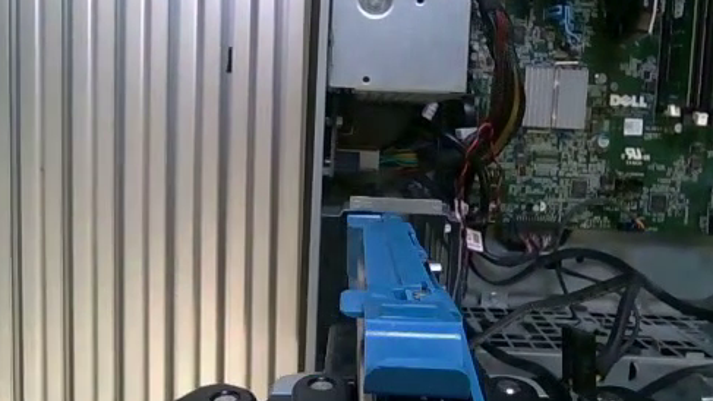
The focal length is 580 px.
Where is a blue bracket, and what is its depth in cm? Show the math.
Pixel: (416, 357)
Edges: (362, 365), (469, 347)
Apparent span = √((469 - 362)² + (365 - 347)²) = 109 px
Physical span ≈ 2.0 cm
Depth = focal length × physical span / apparent span = 580 × 2.0 / 109 = 10.6 cm
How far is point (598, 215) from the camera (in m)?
0.412
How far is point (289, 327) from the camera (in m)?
0.451
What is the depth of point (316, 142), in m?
0.260
